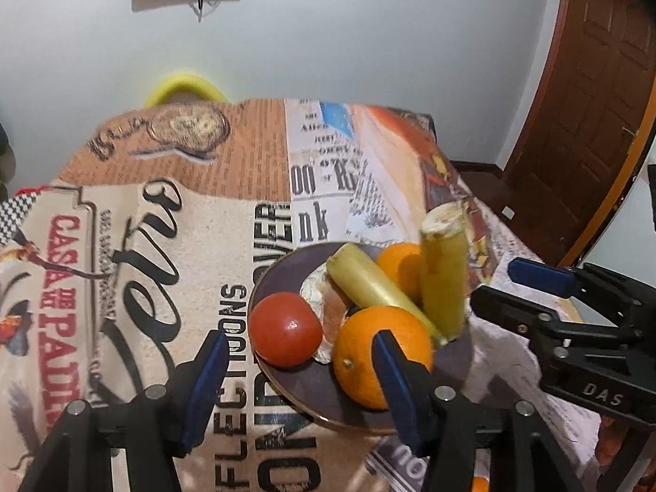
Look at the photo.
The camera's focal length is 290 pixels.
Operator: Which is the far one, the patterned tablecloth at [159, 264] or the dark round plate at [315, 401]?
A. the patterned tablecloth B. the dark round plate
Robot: A. the patterned tablecloth
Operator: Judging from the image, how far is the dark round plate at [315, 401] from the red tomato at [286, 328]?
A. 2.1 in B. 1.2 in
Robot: A. 2.1 in
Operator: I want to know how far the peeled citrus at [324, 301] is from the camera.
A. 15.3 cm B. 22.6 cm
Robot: B. 22.6 cm
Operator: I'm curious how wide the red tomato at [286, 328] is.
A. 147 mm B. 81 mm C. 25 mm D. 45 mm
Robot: D. 45 mm
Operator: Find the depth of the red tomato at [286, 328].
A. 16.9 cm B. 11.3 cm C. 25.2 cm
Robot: A. 16.9 cm
